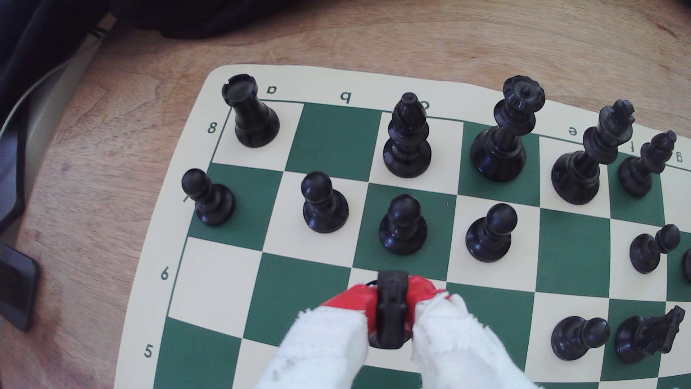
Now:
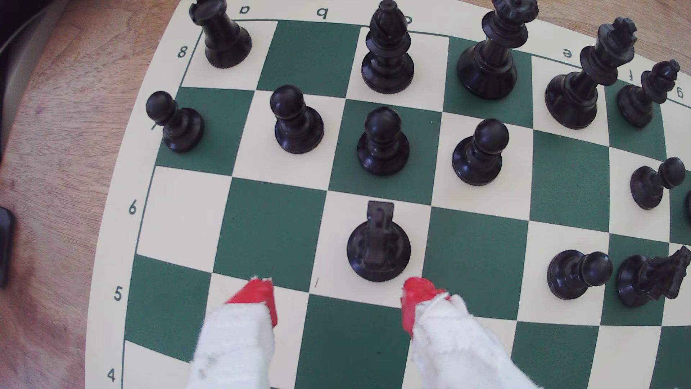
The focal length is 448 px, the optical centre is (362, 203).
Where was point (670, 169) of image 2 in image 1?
[666, 235]
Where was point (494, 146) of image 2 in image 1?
[504, 228]
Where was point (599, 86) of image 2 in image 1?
[601, 165]
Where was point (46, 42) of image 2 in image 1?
[71, 98]
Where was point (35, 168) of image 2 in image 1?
[62, 224]
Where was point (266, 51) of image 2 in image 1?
[293, 133]
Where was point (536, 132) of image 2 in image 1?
[542, 210]
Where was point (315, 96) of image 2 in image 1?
[341, 179]
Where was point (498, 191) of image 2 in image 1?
[508, 266]
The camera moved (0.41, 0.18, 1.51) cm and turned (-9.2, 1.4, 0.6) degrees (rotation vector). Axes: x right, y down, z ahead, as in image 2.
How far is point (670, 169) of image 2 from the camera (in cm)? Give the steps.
Same point in image 1: (666, 235)
Lens distortion: too large to triangulate
Depth ≈ 12.9 cm
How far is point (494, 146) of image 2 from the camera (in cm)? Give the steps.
Same point in image 1: (504, 228)
Lens distortion: small
Without the rotation = (504, 228) rotated by (9.2, -1.4, -0.6) degrees = (492, 155)
Disparity in y = 155 - 146 = 9 px, too small to triangulate
Depth ≈ 13.4 cm
